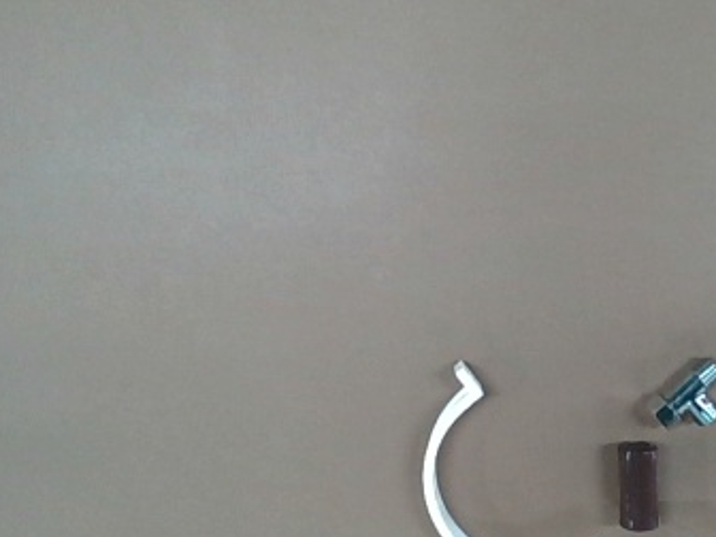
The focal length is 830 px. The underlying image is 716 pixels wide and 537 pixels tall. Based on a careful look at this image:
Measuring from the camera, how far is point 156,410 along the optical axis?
663mm

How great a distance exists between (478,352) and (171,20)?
1.097ft

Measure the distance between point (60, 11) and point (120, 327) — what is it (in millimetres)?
238

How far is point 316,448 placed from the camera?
2.104ft

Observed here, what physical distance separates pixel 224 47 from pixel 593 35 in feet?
0.886

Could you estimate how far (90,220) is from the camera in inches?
26.16

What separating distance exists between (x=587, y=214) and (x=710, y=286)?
0.106 m

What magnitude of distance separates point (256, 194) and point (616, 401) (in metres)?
0.311

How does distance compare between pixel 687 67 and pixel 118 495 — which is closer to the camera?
pixel 687 67

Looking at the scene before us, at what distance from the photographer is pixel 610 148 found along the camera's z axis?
589mm

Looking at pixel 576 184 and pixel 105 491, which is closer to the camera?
pixel 576 184

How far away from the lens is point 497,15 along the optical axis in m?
0.599

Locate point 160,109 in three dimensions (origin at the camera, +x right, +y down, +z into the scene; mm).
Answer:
(-144, -117, 649)

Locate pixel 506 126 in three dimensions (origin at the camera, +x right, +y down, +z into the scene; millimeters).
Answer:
(109, -103, 602)

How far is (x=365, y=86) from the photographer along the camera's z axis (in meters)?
0.620

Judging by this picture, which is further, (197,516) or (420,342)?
(197,516)

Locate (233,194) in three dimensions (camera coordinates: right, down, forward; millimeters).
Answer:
(-91, -54, 643)

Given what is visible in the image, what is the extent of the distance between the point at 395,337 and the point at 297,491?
0.472ft

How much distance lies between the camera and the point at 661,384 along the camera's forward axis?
58.9cm

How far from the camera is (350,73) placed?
62.1cm

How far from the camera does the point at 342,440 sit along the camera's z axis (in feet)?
2.091
